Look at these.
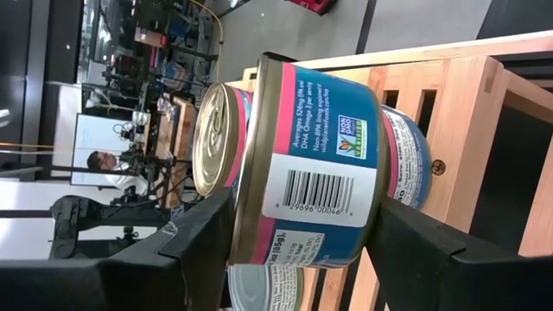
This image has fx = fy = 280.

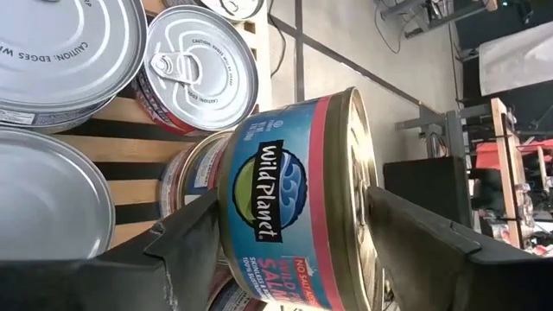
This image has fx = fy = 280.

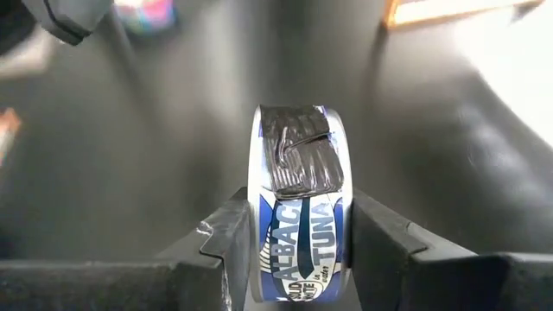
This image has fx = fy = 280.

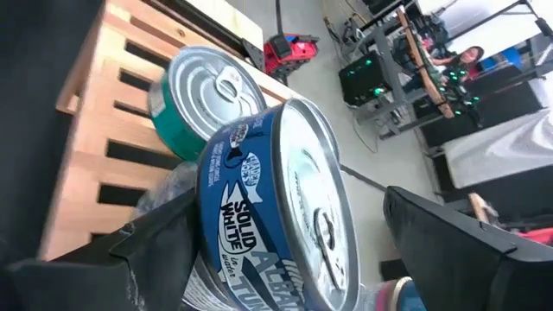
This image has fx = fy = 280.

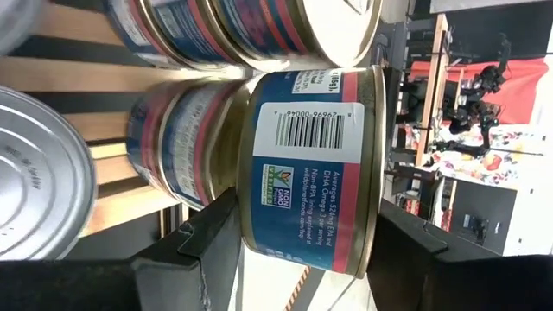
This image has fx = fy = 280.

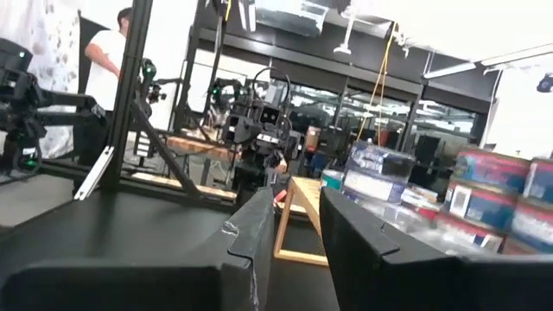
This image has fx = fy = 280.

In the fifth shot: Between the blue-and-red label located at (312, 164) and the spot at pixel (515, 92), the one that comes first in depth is the blue-and-red label located at (312, 164).
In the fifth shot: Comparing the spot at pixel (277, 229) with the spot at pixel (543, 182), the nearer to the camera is the spot at pixel (277, 229).
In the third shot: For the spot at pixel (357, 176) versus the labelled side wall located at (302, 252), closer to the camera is the labelled side wall located at (302, 252).
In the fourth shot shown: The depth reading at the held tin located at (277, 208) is 0.08 metres.
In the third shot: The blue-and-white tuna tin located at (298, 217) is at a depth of 0.09 metres.
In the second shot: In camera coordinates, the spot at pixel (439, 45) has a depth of 3.96 metres.
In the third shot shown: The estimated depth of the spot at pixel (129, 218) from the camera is 0.23 metres.
